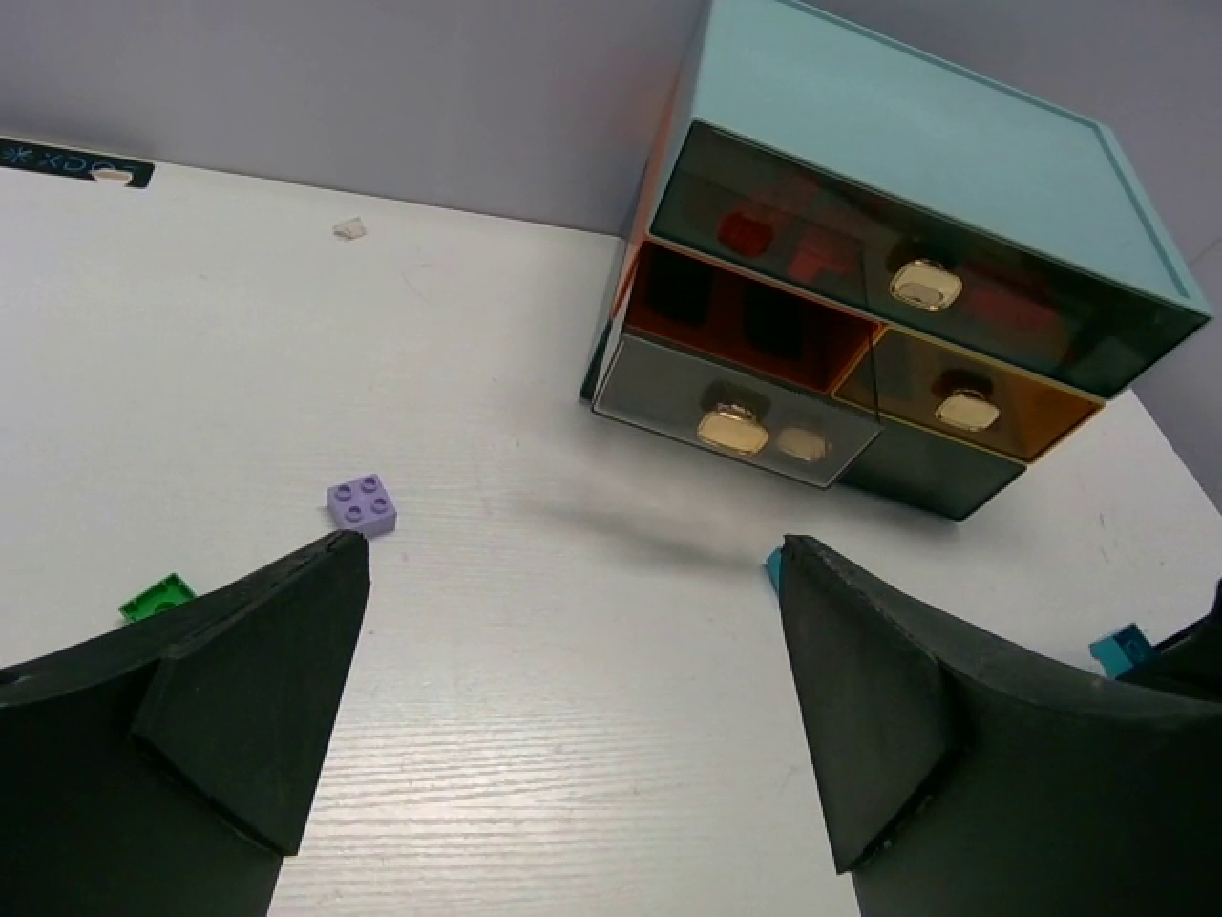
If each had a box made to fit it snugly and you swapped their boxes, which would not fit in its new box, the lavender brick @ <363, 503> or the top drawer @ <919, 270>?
the top drawer

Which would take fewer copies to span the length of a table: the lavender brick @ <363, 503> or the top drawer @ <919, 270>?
the top drawer

